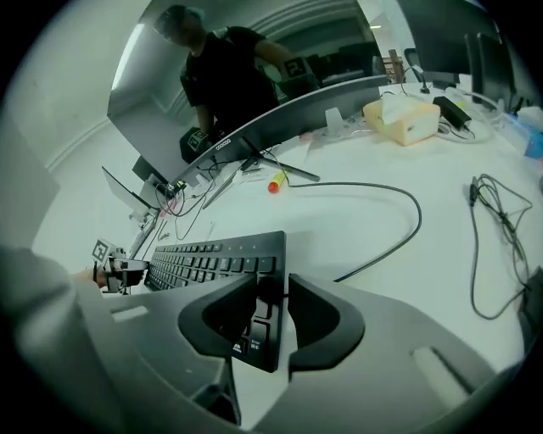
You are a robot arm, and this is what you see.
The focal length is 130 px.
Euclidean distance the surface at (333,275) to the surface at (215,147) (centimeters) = 30.9
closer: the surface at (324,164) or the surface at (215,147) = surface at (324,164)
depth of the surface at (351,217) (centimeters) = 13.7
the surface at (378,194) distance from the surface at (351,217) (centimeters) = 4.9
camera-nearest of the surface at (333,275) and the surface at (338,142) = surface at (333,275)
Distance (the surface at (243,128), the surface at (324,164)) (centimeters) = 16.4
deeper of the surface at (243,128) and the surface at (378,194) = surface at (243,128)
